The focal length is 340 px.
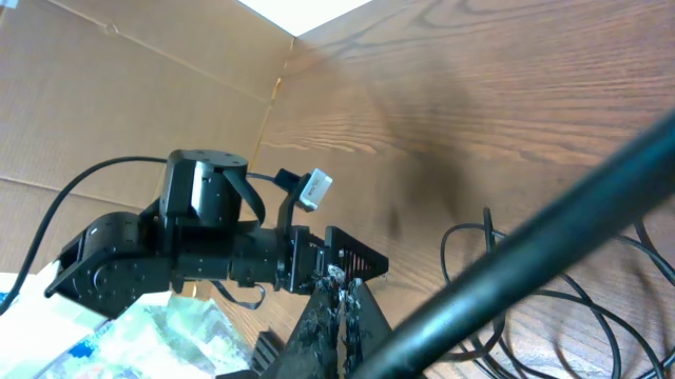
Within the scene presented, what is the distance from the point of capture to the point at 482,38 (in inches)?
18.96

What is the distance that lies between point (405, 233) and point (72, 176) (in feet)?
2.47

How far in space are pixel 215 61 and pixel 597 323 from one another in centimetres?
93.6

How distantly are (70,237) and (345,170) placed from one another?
65.9 centimetres

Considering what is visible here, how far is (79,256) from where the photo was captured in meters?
0.27

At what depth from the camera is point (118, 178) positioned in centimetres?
81.8

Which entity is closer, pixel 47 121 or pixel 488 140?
pixel 488 140

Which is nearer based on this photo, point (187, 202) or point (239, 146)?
point (187, 202)

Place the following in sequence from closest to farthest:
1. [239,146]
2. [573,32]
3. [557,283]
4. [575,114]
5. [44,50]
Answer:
[557,283] < [575,114] < [573,32] < [44,50] < [239,146]

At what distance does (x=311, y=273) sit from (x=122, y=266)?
6.20 inches

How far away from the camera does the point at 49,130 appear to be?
73.3 cm

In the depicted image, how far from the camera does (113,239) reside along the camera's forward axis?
27.6 centimetres

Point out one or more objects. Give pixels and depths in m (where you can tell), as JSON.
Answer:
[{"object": "crumpled greenish plastic sheet", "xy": [138, 337], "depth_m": 0.900}, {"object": "cardboard wall", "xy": [126, 84], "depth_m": 0.800}, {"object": "blurred dark strand", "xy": [552, 240]}]

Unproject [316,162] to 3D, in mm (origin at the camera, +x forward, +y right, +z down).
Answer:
(730, -37, -54)

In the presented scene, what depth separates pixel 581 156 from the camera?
1.122ft

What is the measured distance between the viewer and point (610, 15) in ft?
1.18

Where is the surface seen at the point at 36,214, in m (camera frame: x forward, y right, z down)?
(0.741, -0.652, 0.058)

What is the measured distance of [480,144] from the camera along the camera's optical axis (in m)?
0.44
